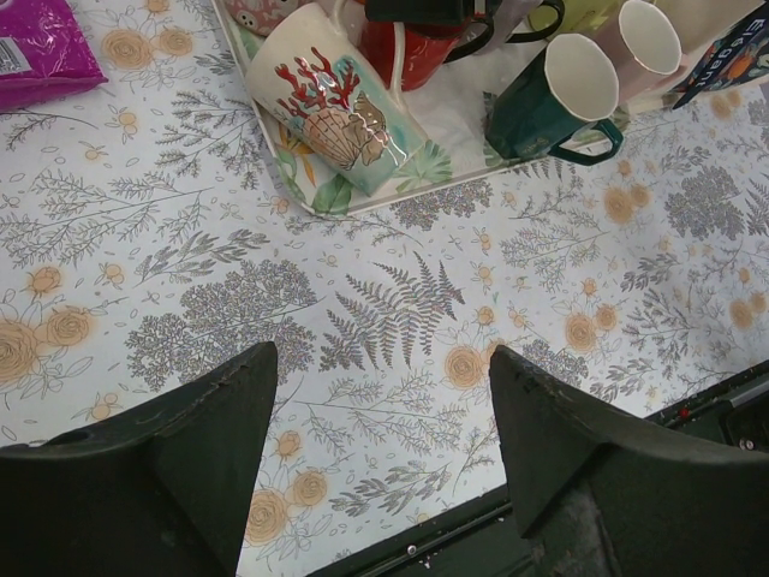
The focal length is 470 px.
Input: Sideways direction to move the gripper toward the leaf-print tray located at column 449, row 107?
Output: Right.
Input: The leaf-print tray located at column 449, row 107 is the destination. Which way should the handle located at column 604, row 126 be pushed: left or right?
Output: Left.
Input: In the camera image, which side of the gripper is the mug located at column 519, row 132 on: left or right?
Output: Right.
